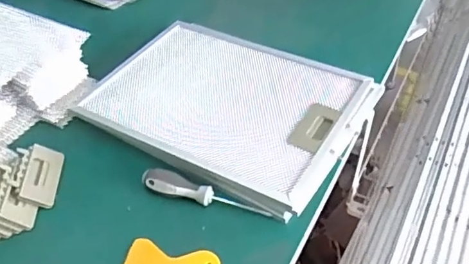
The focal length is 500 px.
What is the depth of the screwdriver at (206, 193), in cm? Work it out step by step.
Edges: (143, 173), (271, 216)
Actual span across the line of sight: about 15.8 cm
Span in the image = sqrt((271 - 143)^2 + (216 - 173)^2) = 135 px
Depth = focal length * actual span / span in the image = 500 * 15.8 / 135 = 58.5 cm
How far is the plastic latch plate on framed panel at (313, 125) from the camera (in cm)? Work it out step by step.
Edges: (327, 106), (299, 148)
Actual span across the line of sight: about 6.5 cm
Span in the image = sqrt((327 - 299)^2 + (148 - 106)^2) = 50 px
Depth = focal length * actual span / span in the image = 500 * 6.5 / 50 = 65.0 cm
